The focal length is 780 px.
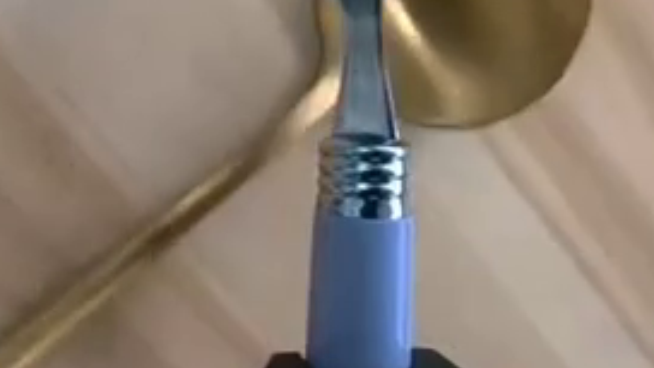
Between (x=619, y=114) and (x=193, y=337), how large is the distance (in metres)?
0.085

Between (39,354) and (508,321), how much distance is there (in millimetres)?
84

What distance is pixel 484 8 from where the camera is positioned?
0.430 ft

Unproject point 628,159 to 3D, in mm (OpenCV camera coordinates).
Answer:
(54, -4, 145)

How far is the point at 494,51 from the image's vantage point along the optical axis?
133mm

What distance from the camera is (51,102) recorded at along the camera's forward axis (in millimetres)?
122

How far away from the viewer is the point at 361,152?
3.90 inches

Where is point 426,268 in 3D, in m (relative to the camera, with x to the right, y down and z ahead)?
(0.017, 0.015, 0.140)

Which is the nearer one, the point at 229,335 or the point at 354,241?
the point at 354,241

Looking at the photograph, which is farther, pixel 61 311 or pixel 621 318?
pixel 621 318

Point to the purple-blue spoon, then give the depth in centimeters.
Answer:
(359,277), 9.6 centimeters

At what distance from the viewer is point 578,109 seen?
141 mm

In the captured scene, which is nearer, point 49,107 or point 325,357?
point 325,357

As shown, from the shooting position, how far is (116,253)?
128 millimetres

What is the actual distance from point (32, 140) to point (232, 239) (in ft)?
0.118

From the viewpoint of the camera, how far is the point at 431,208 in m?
0.138

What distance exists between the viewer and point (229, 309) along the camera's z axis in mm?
133

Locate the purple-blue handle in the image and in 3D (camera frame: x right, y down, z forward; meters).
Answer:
[359, 337], at (0.004, 0.019, 0.095)
